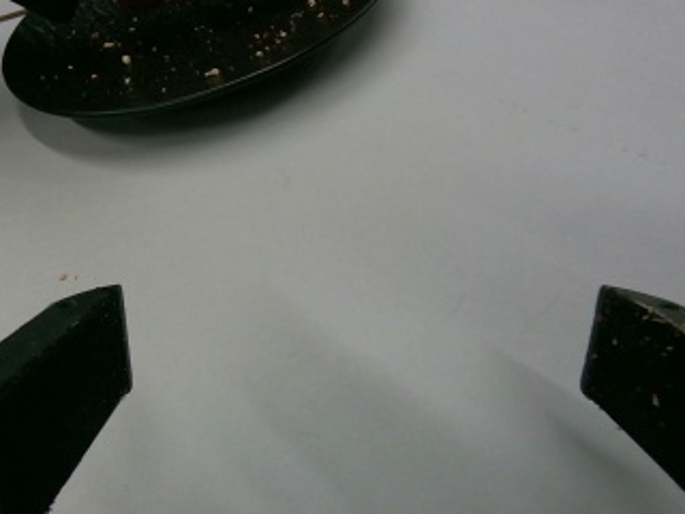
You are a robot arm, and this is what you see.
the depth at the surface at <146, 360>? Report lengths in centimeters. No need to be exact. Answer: 14 cm
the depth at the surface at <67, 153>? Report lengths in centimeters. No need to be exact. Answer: 21 cm
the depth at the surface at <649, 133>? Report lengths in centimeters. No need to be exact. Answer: 16 cm
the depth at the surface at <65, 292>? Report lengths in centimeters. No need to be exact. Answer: 16 cm
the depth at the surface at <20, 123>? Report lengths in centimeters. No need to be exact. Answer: 23 cm
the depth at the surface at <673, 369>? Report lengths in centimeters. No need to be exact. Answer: 7 cm
